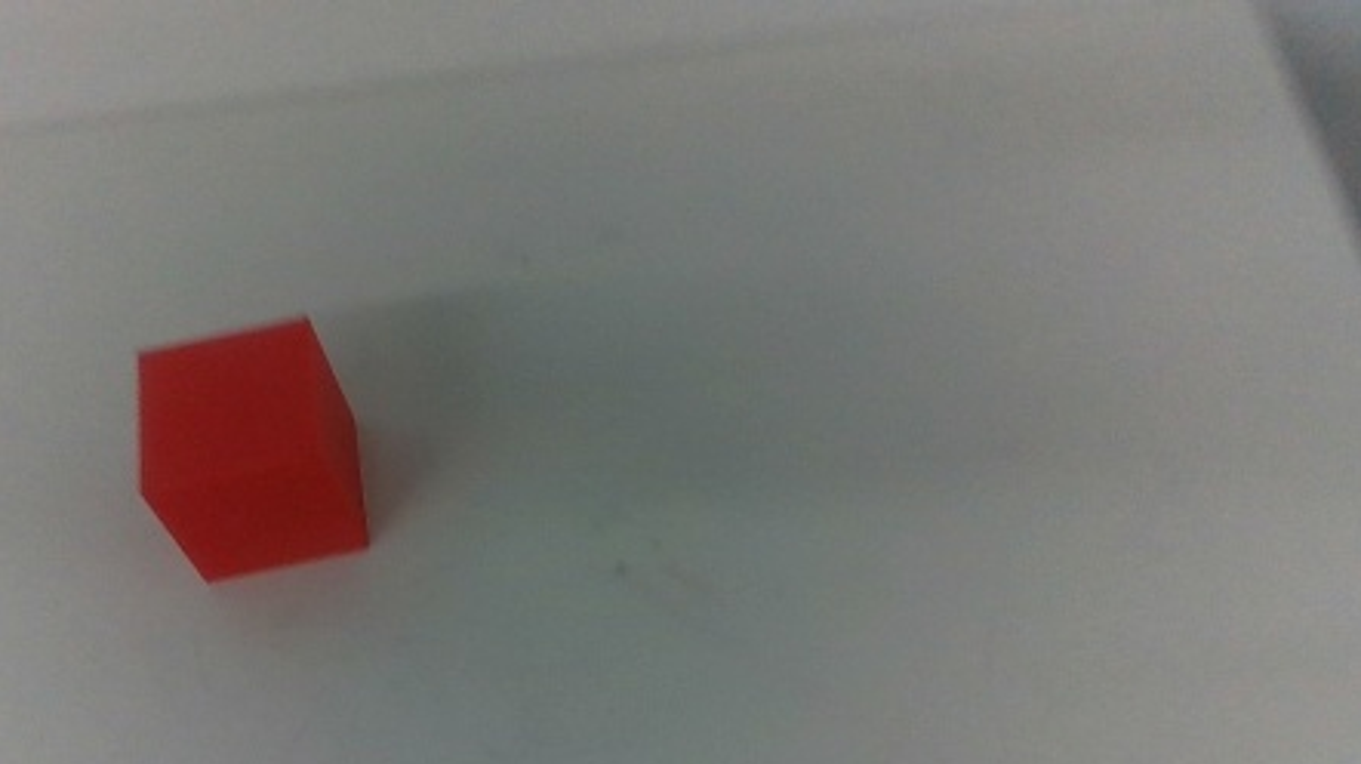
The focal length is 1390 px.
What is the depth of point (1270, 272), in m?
0.41
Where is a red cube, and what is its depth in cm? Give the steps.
Pixel: (250, 451)
Endpoints: (223, 336), (273, 571)
Span in the image = sqrt((273 - 223)^2 + (571 - 336)^2) = 240 px
Real span ≈ 6.9 cm
Depth = focal length * real span / span in the image = 1390 * 6.9 / 240 = 40.0 cm
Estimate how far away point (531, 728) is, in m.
0.38
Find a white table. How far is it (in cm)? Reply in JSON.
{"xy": [848, 556], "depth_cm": 38.8}
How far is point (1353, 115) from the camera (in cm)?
51.4
